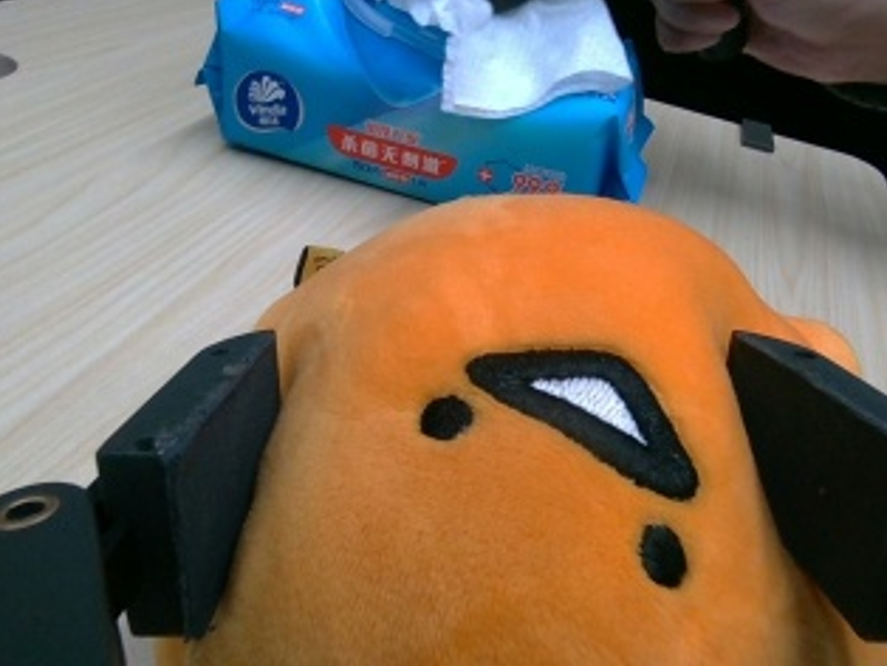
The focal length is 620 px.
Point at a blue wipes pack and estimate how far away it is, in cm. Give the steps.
Position in the image: (320, 74)
Endpoints: (408, 194), (441, 31)
Span in the image = sqrt((441 - 408)^2 + (194 - 31)^2) = 166 px
Actual span: about 7.1 cm
Depth = focal length * actual span / span in the image = 620 * 7.1 / 166 = 26.5 cm
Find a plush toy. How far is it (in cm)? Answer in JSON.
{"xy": [509, 517], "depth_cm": 6.9}
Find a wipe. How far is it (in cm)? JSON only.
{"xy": [540, 52], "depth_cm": 25.5}
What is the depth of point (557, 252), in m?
0.089
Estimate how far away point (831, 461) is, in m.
0.073
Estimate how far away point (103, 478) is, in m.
0.062
